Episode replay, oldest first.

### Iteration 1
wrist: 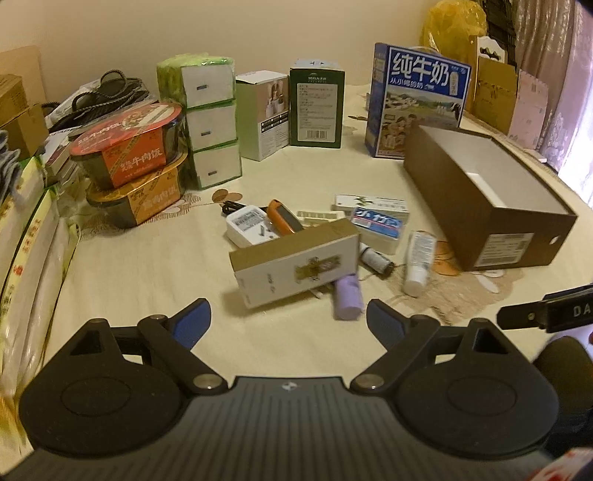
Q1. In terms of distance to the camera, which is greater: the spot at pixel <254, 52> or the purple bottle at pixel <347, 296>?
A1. The spot at pixel <254, 52>


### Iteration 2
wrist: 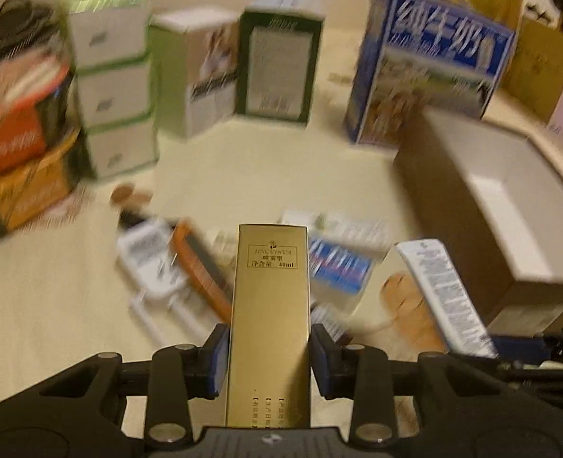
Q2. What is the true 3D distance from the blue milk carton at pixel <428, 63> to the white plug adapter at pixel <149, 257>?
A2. 477 millimetres

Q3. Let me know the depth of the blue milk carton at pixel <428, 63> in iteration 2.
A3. 470 millimetres

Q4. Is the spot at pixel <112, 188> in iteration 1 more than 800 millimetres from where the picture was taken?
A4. No


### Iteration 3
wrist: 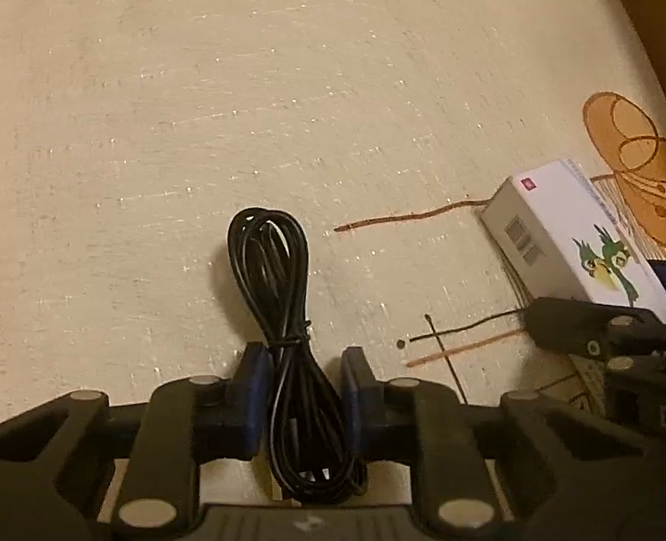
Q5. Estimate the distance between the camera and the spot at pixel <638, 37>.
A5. 305 millimetres

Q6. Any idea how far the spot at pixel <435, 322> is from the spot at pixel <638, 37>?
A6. 272 millimetres

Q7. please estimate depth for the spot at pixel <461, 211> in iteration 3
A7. 213 millimetres

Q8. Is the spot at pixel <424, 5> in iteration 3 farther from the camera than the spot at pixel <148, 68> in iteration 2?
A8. No

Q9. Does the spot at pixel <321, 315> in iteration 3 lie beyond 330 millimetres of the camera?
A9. No

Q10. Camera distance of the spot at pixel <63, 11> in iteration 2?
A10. 297 millimetres

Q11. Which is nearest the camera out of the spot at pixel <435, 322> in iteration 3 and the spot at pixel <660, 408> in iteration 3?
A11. The spot at pixel <660, 408> in iteration 3

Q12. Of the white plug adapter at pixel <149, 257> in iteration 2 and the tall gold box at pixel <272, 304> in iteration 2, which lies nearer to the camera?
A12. The tall gold box

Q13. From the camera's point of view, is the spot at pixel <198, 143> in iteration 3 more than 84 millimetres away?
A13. Yes

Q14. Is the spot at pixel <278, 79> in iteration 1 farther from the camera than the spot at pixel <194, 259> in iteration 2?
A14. Yes

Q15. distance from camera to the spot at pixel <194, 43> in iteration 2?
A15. 436 millimetres

